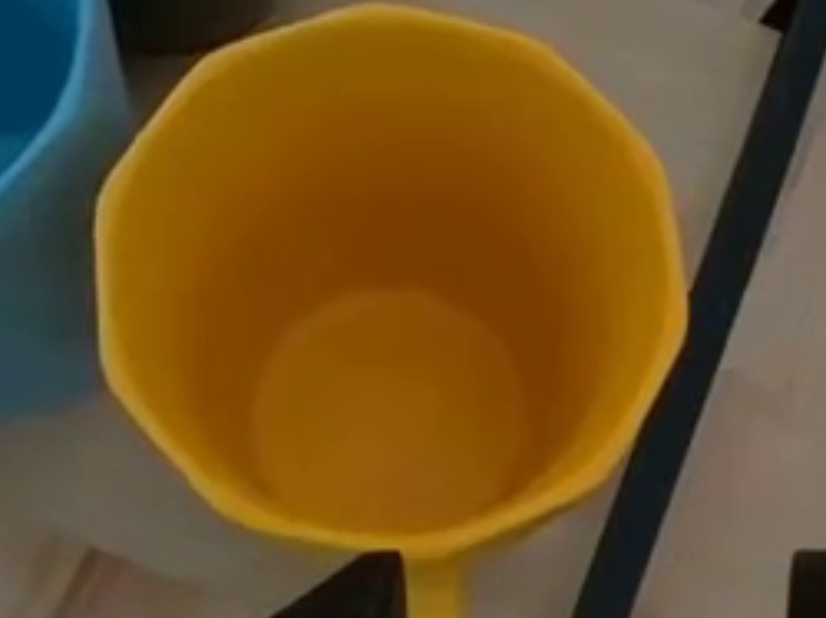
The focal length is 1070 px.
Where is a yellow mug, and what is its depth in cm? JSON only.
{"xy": [391, 295], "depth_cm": 23.7}
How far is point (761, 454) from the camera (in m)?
0.424
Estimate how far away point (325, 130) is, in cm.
18.5
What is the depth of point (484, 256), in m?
0.217
